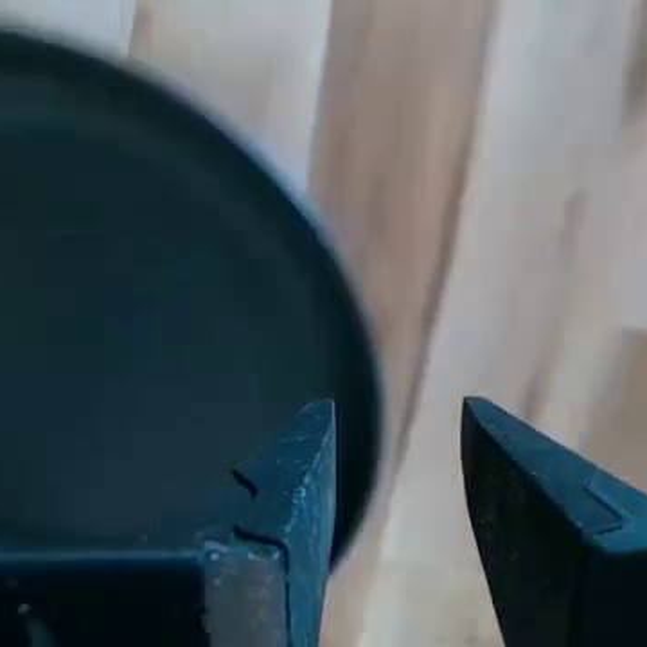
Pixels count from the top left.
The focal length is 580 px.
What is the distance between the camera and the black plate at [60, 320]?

The black plate sits about 18.0 cm away.

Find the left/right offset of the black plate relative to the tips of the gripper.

Something like 9.9 cm to the left.

